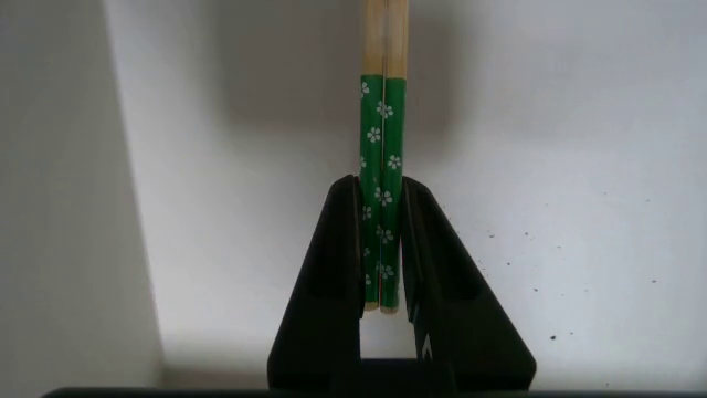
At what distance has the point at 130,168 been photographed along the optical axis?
158 mm

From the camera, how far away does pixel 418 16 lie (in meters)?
0.135

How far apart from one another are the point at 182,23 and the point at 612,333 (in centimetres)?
24.7

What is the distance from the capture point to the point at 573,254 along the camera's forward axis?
169mm

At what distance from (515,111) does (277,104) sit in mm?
99

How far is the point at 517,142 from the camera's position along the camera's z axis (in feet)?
0.503

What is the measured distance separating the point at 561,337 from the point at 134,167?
225 mm

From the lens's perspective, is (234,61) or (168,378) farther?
(168,378)

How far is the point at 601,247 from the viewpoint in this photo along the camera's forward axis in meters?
0.168

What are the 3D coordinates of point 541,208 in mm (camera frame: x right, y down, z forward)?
(88, 5, 163)

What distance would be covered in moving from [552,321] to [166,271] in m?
0.197

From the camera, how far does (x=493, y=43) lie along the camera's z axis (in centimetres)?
14.1

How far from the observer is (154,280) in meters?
0.181

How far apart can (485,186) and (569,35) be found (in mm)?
67

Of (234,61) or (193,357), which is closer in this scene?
(234,61)

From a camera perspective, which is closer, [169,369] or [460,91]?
[460,91]

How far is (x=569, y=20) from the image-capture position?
0.137 m

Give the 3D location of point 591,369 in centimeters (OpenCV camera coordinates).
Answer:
(13.2, 9.3, 19.3)

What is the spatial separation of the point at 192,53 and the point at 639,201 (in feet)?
0.662

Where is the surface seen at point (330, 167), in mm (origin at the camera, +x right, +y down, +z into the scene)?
(-8, -14, 159)

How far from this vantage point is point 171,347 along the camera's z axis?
0.648ft
